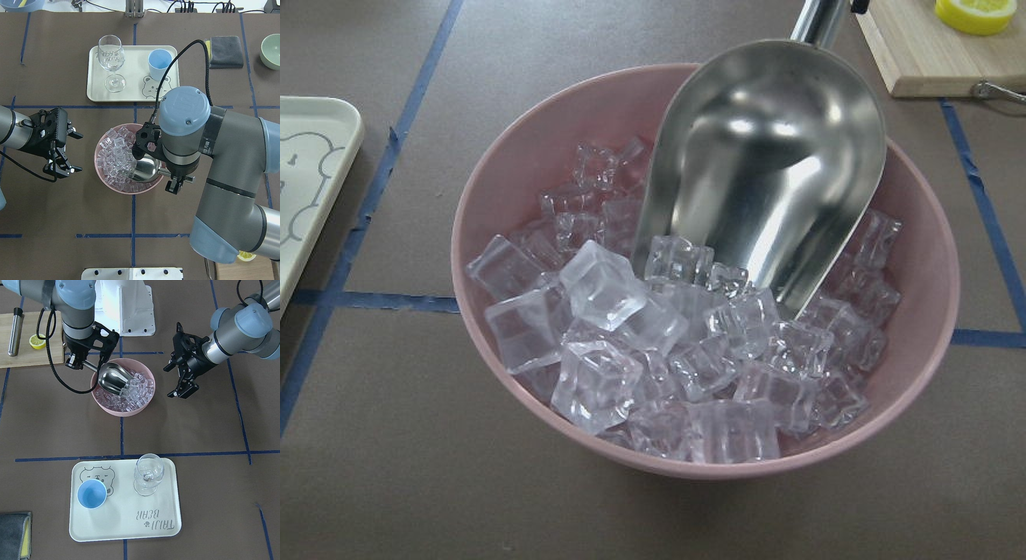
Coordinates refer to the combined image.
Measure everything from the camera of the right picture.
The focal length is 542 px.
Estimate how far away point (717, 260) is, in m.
0.252
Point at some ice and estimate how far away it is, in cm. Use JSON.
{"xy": [629, 339], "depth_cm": 22.5}
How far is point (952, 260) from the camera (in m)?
0.219
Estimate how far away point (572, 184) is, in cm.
28.2
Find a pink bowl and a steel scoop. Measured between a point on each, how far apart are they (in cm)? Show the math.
Pink bowl: pixel (513, 175), depth ≈ 26.0 cm
Steel scoop: pixel (770, 175), depth ≈ 24.3 cm
Difference across the image ≈ 11.9 cm
Depth difference = 26.0 - 24.3 = 1.7 cm
Total distance = √(difference across the image² + depth difference²) = √(11.9² + 1.7²) = 12.0 cm
